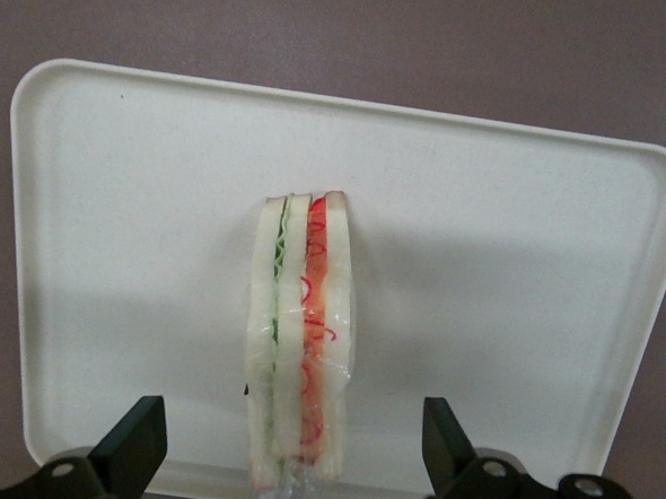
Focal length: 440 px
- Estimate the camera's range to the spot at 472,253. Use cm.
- about 26 cm
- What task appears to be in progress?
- The gripper appears to be positioned to pick up or place a wrapped sandwich on a tray.
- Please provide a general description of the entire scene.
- A wrapped sandwich with pale bread and green and red-orange fillings lies on a white tray with rounded corners. The tray rests on a plain brownish-grey surface. Two black gripper fingers are visible at the lower edge of the view.
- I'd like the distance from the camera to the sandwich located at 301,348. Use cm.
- about 19 cm
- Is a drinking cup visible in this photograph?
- No, there is no drinking cup in view.
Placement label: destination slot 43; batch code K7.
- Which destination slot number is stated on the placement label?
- Slot 43.
